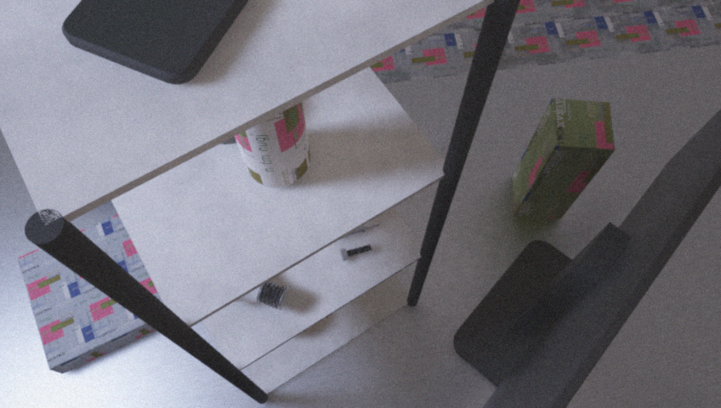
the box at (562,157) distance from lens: 725 millimeters
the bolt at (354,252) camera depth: 643 millimeters
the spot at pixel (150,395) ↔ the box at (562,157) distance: 623 millimeters
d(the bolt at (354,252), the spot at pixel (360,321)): 207 millimeters
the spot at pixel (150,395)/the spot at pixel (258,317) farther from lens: The spot at pixel (150,395)
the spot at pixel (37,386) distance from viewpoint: 784 millimeters
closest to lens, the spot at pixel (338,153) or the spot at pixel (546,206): The spot at pixel (338,153)
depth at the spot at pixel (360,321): 817 millimeters
